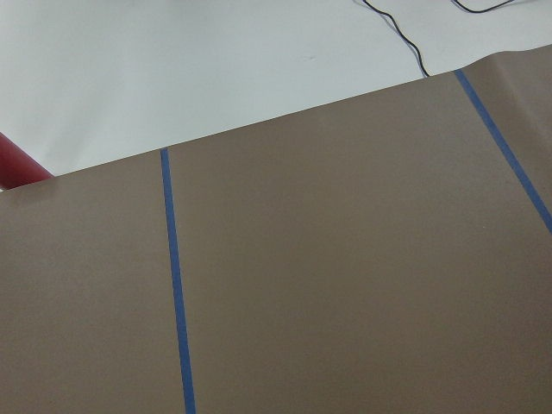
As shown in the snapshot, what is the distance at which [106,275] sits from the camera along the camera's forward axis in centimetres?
46.1

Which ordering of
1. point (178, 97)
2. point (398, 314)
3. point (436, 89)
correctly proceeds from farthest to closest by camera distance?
point (178, 97)
point (436, 89)
point (398, 314)

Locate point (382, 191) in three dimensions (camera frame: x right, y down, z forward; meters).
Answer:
(0.122, -0.020, 0.460)

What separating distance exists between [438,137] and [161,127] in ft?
1.449

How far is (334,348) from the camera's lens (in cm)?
39.3

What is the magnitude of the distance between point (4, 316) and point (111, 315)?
0.432 ft

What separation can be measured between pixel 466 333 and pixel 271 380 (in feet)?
0.630

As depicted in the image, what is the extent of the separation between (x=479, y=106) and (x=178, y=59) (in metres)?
0.529

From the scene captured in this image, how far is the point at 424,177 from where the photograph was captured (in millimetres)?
461

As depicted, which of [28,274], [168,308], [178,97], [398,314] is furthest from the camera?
[178,97]

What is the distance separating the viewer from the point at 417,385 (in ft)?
1.208

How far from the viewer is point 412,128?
492 mm

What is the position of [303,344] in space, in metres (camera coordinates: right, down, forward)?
(0.027, 0.134, 0.398)

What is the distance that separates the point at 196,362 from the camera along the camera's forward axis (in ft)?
1.327

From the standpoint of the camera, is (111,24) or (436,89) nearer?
(436,89)

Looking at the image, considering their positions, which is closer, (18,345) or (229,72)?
(18,345)

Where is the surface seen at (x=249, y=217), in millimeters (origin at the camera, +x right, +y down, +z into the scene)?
(-31, 10, 469)

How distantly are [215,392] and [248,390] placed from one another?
1.31 inches

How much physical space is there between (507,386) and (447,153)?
0.251 meters

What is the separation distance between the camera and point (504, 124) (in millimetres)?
476

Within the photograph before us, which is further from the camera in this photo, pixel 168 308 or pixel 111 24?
pixel 111 24

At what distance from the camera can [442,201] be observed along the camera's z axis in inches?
17.52

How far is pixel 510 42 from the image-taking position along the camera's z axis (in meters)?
0.666
